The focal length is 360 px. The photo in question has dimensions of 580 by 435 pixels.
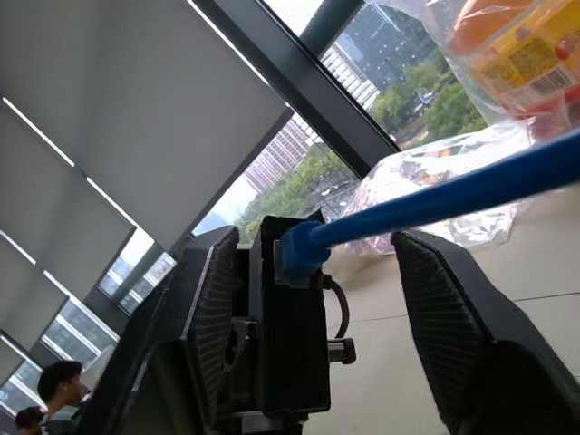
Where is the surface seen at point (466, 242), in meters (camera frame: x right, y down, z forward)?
(0.208, 0.029, 0.410)

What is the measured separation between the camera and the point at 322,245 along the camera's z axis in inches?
3.51

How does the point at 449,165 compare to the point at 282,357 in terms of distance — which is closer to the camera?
the point at 282,357

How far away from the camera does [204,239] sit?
0.089 meters

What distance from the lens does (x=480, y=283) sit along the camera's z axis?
0.068 metres

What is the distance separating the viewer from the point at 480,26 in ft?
1.057

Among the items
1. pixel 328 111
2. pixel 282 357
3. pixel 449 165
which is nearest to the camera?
pixel 282 357

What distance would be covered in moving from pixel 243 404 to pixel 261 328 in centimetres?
3.5

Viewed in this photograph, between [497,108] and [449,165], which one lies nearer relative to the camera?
[497,108]

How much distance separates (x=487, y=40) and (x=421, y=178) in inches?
9.08

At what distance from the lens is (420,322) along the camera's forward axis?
0.275 ft

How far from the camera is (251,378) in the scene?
0.447 ft

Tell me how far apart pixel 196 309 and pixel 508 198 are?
5.5cm

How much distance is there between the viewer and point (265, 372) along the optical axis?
12.5 centimetres

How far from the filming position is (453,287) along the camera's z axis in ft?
0.225

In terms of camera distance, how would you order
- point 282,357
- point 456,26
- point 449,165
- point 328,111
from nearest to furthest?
point 282,357
point 456,26
point 449,165
point 328,111

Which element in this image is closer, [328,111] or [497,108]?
[497,108]

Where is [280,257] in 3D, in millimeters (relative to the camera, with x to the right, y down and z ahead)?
(-2, 12, 110)

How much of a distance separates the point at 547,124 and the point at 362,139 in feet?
1.880

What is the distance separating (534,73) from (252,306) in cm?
32.9

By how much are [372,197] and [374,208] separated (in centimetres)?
52.7

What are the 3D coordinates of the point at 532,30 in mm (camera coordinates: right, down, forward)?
(210, -160, 302)

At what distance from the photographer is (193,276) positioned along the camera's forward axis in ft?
0.231
